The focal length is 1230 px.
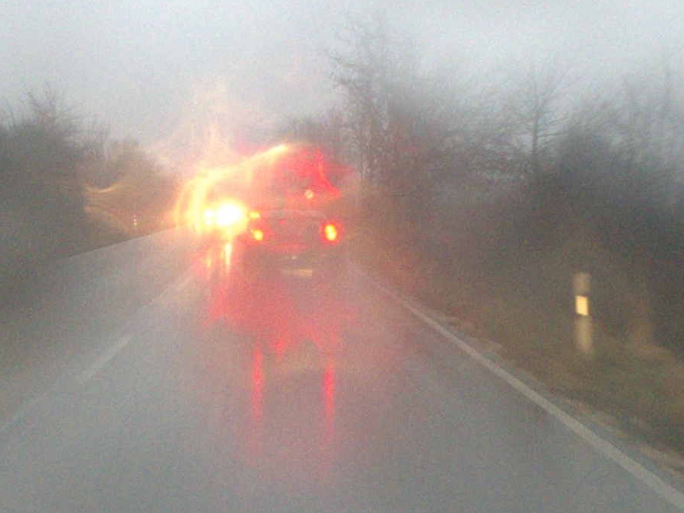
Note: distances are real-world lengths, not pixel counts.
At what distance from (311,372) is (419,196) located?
29502 millimetres

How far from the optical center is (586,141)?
2586 cm

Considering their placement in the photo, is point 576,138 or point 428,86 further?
point 428,86

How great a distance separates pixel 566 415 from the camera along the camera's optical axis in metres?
9.29

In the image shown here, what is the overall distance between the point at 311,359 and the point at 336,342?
18.1 inches

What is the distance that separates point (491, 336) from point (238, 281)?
17.3 feet

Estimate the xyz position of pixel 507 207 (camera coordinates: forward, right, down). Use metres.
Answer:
(30.84, 4.15, -1.18)

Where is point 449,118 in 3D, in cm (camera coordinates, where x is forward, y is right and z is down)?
(4333, 378, -464)

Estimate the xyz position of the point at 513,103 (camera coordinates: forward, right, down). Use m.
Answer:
(33.67, 4.68, -4.01)

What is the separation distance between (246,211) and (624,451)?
4225 cm

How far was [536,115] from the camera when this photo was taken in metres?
34.1

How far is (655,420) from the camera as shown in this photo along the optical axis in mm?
9306

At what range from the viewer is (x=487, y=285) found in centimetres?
2214

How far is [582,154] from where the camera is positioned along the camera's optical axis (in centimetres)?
2554

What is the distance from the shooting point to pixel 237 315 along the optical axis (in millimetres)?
18540

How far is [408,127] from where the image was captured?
4766 cm

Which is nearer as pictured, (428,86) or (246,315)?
(246,315)

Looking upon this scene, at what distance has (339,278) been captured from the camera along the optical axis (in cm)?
1869

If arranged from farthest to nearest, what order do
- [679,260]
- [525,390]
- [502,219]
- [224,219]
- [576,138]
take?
[224,219], [502,219], [576,138], [679,260], [525,390]

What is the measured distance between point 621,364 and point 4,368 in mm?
5794

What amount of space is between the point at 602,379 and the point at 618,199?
10.5m

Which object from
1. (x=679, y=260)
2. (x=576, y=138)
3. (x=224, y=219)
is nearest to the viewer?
(x=679, y=260)
